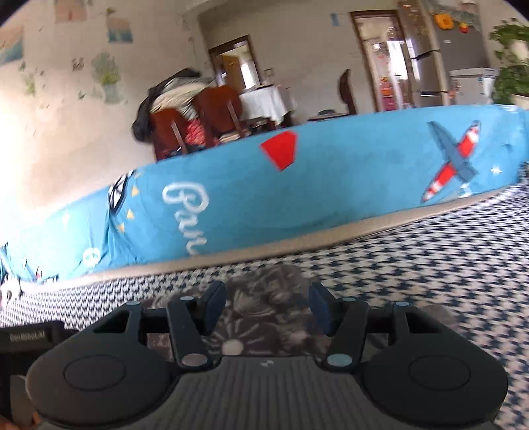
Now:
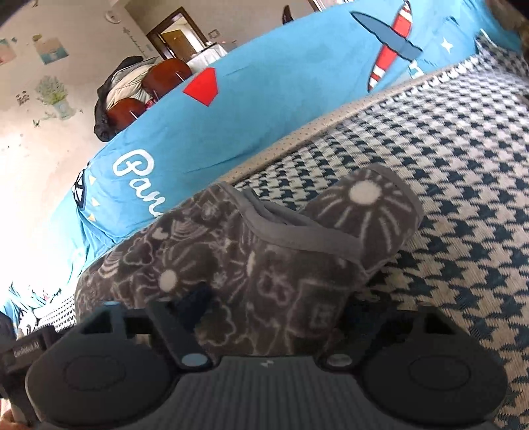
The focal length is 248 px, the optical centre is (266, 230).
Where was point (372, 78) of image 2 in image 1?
[428, 192]
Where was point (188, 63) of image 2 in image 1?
[241, 96]
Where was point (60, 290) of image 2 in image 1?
[57, 277]
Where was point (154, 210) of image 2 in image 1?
[192, 248]
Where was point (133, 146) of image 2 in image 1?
[191, 177]
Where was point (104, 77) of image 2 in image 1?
[160, 79]
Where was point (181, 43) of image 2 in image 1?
[235, 71]
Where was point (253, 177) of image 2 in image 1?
[304, 255]
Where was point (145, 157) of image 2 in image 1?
[201, 194]
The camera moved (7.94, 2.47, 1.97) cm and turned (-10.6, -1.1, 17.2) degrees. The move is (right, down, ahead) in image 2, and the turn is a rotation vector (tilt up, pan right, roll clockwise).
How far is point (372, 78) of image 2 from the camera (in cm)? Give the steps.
Match in image 1: (428, 192)
Lens distortion: too large to triangulate
Estimated depth ~ 29.9 cm
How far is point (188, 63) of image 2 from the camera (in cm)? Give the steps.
Match in image 1: (241, 96)
Lens distortion: too large to triangulate
Estimated depth ~ 148.0 cm
